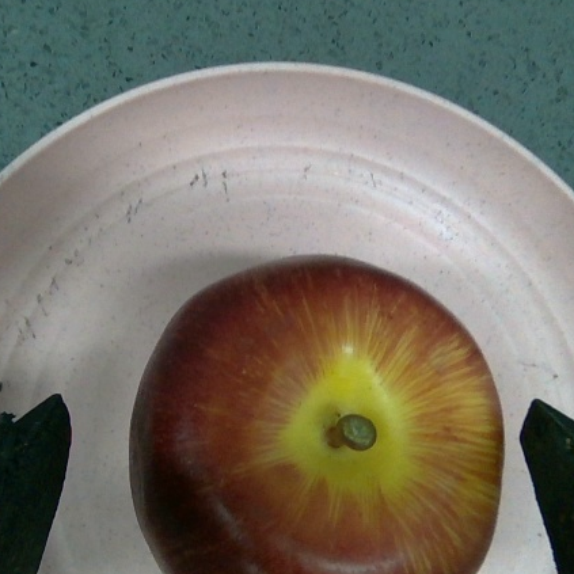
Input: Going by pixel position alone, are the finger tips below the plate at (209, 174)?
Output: yes
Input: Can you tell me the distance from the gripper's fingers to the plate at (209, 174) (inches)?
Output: 3.6 inches
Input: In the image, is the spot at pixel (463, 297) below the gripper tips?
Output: no
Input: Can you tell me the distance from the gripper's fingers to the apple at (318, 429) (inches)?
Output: 0.4 inches
